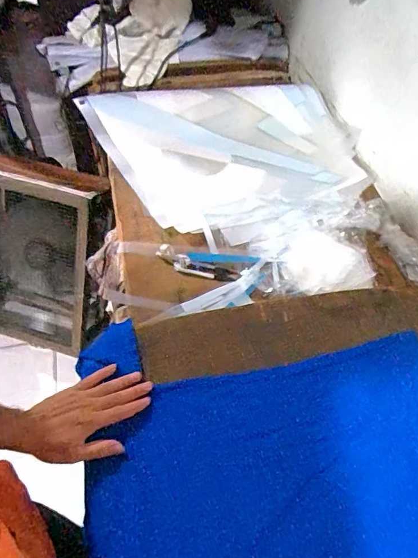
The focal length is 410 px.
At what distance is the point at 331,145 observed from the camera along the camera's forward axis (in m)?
1.033

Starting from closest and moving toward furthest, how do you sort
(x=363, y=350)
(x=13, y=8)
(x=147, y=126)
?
(x=363, y=350) < (x=147, y=126) < (x=13, y=8)

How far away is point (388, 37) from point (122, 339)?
2.773 ft

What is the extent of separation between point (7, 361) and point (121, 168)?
36.24 inches

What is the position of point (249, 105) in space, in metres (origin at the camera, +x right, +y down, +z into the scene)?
(0.106, -0.453, 1.048)

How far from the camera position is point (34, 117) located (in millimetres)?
1926

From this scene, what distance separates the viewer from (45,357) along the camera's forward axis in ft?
4.906

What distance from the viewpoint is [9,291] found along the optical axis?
1576 mm

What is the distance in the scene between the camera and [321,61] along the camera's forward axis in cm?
115.8

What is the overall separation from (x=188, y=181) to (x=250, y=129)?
0.816 ft

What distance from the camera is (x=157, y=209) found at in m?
0.896

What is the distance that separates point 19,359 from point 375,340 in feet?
4.133

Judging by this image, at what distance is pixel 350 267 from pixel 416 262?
130 millimetres

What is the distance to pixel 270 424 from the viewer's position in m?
0.611

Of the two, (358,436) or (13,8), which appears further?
(13,8)

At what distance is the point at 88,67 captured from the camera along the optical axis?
1.195 meters

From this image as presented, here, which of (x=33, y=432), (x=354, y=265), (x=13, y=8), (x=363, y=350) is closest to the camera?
(x=33, y=432)

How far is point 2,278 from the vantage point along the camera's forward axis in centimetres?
154.5

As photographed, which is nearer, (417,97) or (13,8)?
(417,97)

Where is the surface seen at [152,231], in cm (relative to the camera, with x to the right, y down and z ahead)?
(-11.7, -9.9, 83.3)

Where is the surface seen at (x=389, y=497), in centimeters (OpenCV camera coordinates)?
(25.0, 30.3, 58.4)

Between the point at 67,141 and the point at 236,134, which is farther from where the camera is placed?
the point at 67,141

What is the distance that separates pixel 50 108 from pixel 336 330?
1741 millimetres
